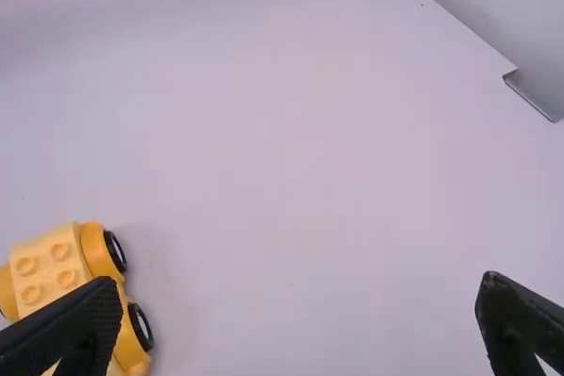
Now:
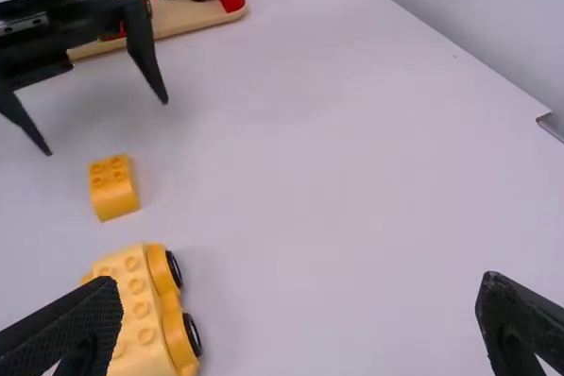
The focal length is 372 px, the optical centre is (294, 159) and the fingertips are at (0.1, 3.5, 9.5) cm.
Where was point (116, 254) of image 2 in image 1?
[40, 242]
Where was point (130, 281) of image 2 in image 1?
[60, 273]
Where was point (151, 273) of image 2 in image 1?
[87, 261]
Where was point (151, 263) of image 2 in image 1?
[86, 249]
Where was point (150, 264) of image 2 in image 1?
[85, 250]
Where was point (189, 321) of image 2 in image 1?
[136, 312]
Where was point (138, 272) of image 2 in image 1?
[69, 262]
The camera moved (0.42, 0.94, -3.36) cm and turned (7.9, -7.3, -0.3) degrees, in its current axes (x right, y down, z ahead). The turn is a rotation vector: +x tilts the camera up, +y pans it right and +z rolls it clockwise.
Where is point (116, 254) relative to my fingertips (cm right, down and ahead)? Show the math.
Same point in image 1: (40, 242)
Lens distortion: small
With the camera's turn undone = (40, 242) rotated by (-7.9, 7.3, 0.3) degrees = (96, 288)
Disparity in y = 288 - 254 = 34 px
Pixels from centre = 288 - 159 = 129 px
Depth = (focal length * move down - pixels from centre * move ahead) / disparity = (372 * 0.94 - 129 * (-3.36)) / 34 = (349.68 - (-433.44)) / 34 = 783.12 / 34 = 23.0 cm
Right of the camera = (x - centre x) * depth / focal length = (116 - 294) * 23.0 / 372 = -11.0 cm
Down from the camera = (y - centre y) * depth / focal length = (254 - 159) * 23.0 / 372 = 5.9 cm
From the fingertips = (right, down, depth) - fingertips = (-11.0, 5.9, 23.0) - (0.1, 3.5, 9.5) = (-11.1, 2.4, 13.5) cm
Between the fingers? no
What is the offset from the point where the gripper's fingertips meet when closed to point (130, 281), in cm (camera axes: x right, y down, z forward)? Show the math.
Same point in image 1: (60, 273)
Lens distortion: small
With the camera's turn undone = (60, 273) rotated by (-7.9, 7.3, 0.3) degrees = (111, 321)
Disparity in y = 321 - 281 = 40 px
Pixels from centre = 321 - 159 = 162 px
Depth = (focal length * move down - pixels from centre * move ahead) / disparity = (372 * 0.94 - 162 * (-3.36)) / 40 = (349.68 - (-544.32)) / 40 = 894 / 40 = 22.4 cm
Right of the camera = (x - centre x) * depth / focal length = (130 - 294) * 22.4 / 372 = -9.9 cm
Down from the camera = (y - centre y) * depth / focal length = (281 - 159) * 22.4 / 372 = 7.3 cm
From the fingertips = (right, down, depth) - fingertips = (-9.9, 7.3, 22.4) - (0.1, 3.5, 9.5) = (-10.0, 3.8, 12.9) cm
Between the fingers? no
